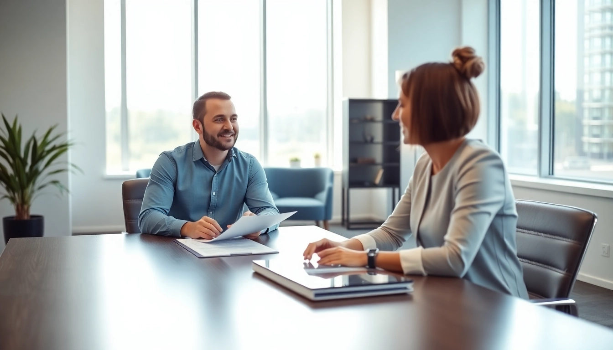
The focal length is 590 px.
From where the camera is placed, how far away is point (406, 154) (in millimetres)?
6879

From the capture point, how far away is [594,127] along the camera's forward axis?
4770 mm

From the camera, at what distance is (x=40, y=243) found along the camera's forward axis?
6.81ft

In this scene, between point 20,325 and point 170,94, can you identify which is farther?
point 170,94

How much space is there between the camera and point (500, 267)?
1.58 meters

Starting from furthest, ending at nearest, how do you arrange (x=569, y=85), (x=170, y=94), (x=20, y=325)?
(x=170, y=94), (x=569, y=85), (x=20, y=325)

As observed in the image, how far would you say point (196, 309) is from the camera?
1219 millimetres

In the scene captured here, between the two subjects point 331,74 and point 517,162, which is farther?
point 331,74

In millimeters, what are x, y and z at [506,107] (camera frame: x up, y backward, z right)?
(709, -6234, 2114)

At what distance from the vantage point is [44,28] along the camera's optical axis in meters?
5.85

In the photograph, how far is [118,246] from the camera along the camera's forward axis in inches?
78.1

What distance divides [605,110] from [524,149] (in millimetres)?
1277

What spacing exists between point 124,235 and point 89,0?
5141 mm

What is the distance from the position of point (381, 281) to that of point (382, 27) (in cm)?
604

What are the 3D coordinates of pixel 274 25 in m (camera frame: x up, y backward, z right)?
(1.87, -7.38, -0.40)

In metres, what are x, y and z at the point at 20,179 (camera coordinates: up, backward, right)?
(-0.04, -5.22, -2.53)

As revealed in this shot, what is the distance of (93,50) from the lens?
21.7 ft

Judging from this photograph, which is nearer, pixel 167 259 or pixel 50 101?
pixel 167 259

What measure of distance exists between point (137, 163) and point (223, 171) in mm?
4753

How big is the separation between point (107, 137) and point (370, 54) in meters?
3.36

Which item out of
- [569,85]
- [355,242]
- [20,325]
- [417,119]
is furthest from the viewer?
[569,85]

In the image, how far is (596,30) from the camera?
15.5ft

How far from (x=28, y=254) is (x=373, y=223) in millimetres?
5744
